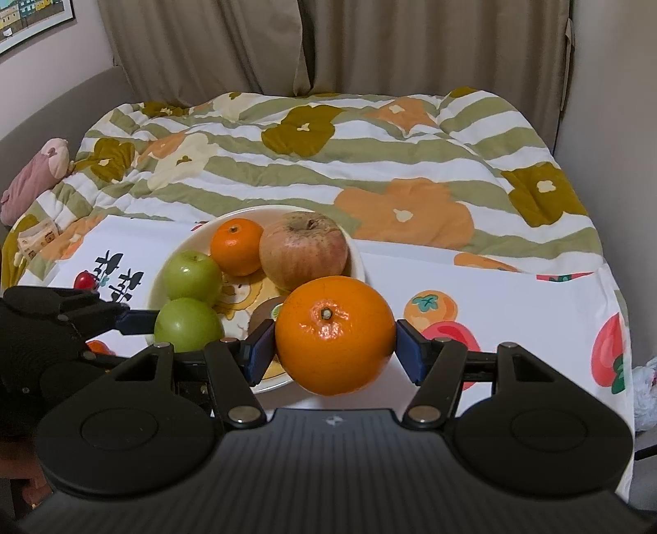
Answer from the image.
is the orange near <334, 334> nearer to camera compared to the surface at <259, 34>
yes
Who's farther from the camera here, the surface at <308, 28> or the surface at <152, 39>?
surface at <152, 39>
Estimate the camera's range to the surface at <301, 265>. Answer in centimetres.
22.6
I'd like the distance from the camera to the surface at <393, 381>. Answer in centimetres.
21.3
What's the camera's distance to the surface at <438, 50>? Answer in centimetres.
94.0
